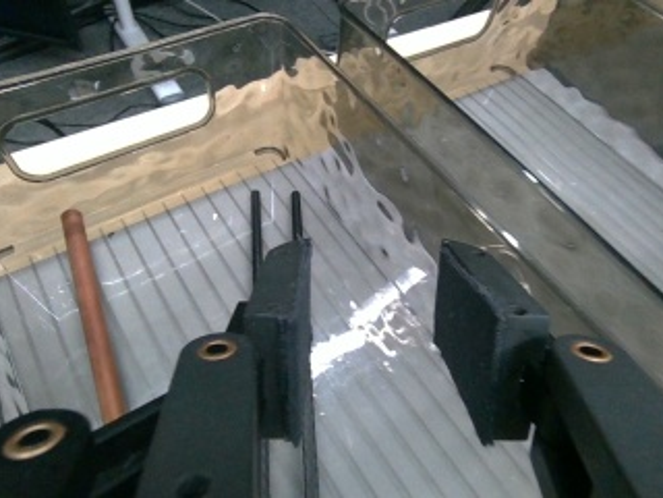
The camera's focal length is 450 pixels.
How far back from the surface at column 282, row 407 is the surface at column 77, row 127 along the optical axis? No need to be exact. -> roughly 111 mm
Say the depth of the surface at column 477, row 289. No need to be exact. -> roughly 82 mm
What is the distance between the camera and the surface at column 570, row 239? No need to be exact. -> roughly 145 mm
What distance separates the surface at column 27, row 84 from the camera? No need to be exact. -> roughly 155 mm
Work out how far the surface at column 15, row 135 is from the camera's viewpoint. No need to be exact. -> roughly 170 mm
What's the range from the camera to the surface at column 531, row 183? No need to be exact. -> roughly 150 mm
